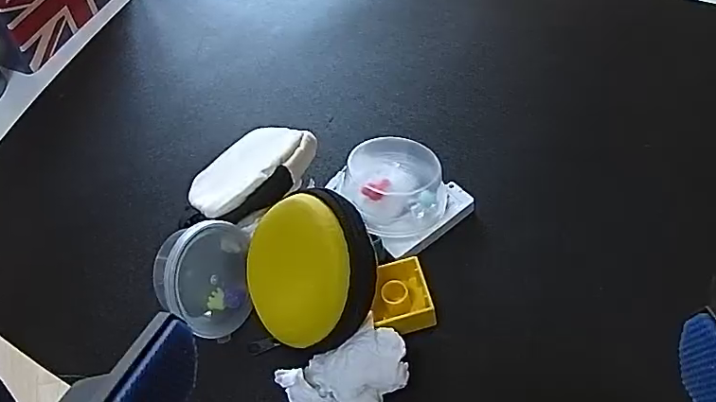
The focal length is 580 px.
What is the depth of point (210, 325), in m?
0.277
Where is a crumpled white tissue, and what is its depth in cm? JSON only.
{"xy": [352, 384], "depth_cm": 23.9}
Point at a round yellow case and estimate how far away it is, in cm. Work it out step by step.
Pixel: (300, 270)
Edge pixels: (312, 186), (312, 351)
Size in the image = 351 - 186 = 165 px
True size ≈ 7.6 cm
Distance from the camera = focal length * true size / size in the image = 580 * 7.6 / 165 = 26.7 cm
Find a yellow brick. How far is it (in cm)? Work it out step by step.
Pixel: (404, 294)
Edge pixels: (391, 262), (407, 333)
Size in the image = sqrt((407 - 391)^2 + (333 - 262)^2) = 73 px
True size ≈ 3.6 cm
Distance from the camera = focal length * true size / size in the image = 580 * 3.6 / 73 = 28.6 cm
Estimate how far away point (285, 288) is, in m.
0.262
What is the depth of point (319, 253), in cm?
25.3
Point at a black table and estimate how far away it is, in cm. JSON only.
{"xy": [578, 110], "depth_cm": 37.8}
